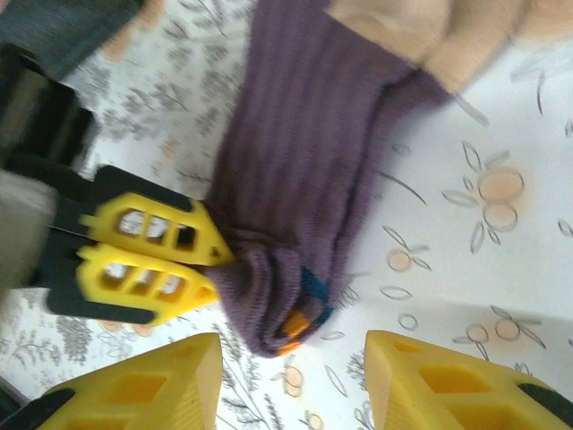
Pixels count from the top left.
Comparing the spot at x=312, y=45 with the spot at x=446, y=73, the object at greater depth is the spot at x=312, y=45.
The camera depth at the spot at x=50, y=170 is 111 mm.
In the real scene, the spot at x=4, y=201 and the spot at x=69, y=105 are separated by 49 mm, point to point.
A straight line from the spot at x=50, y=170 to the spot at x=389, y=268 would be 122 mm long.
distance from the spot at x=541, y=169 to the spot at x=446, y=73 is roughly 45 mm
Measured from the camera, the spot at x=69, y=105 is 134 mm away.
The photo places the spot at x=541, y=169 at a depth of 107 mm.
From where the picture was taken, the spot at x=389, y=268 is about 134 mm away.
